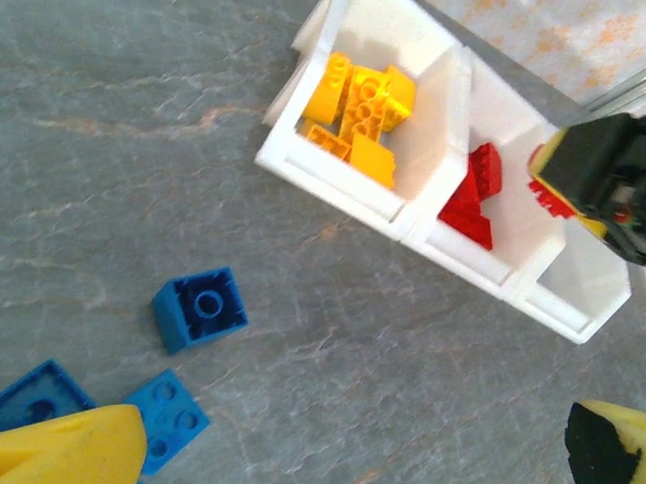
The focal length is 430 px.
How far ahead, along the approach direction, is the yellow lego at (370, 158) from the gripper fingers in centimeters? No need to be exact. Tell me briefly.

25 centimeters along the approach axis.

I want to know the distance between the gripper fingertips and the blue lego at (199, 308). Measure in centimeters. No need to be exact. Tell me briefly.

14 centimeters in a straight line.

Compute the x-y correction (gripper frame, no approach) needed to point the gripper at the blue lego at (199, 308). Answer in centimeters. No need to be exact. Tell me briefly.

Go 7 centimeters to the left and 4 centimeters down.

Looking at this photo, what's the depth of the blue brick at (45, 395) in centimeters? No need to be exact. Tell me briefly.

18 centimeters or so.

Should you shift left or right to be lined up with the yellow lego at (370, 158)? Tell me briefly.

That's right.

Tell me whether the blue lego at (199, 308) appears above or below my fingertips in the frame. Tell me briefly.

In the frame, the blue lego at (199, 308) is above the fingertips.

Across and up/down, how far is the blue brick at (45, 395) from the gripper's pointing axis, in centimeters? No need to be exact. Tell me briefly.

Shift 13 centimeters to the left and 6 centimeters down.

